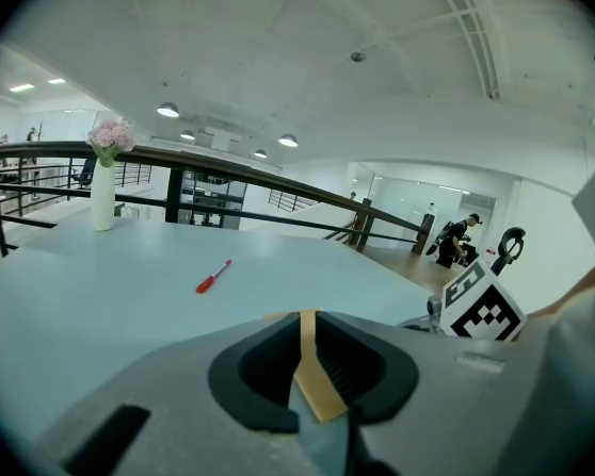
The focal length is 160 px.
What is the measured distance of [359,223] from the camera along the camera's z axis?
128.07 inches

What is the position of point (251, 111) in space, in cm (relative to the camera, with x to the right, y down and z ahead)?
(-141.8, -378.3, 399.2)

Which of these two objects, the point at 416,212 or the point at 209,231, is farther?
the point at 416,212

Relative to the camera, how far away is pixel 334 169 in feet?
14.68

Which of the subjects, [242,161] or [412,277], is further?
[242,161]

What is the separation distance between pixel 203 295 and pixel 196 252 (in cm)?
17.5

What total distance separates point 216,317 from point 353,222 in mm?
3296

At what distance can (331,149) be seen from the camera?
13.025 ft

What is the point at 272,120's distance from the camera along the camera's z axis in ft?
14.54

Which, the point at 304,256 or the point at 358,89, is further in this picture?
the point at 358,89

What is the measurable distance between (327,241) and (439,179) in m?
4.45

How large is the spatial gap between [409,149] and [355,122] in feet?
5.36

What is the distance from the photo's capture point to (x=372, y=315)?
0.31m

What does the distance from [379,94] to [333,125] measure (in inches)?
61.23

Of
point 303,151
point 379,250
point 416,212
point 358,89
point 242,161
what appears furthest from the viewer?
point 242,161

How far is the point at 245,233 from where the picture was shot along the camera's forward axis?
0.65 metres

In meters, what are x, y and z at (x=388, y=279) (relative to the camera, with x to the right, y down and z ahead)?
(0.337, 0.156, 0.538)

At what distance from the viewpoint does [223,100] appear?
350.6 cm

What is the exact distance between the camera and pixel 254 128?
16.472 feet

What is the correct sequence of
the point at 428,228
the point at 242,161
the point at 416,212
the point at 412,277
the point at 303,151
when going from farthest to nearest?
1. the point at 242,161
2. the point at 303,151
3. the point at 416,212
4. the point at 428,228
5. the point at 412,277

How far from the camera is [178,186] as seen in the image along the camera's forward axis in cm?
63.8

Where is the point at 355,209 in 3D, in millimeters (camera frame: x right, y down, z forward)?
(444, -221, 1177)

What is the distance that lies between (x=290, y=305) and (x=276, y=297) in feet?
0.11
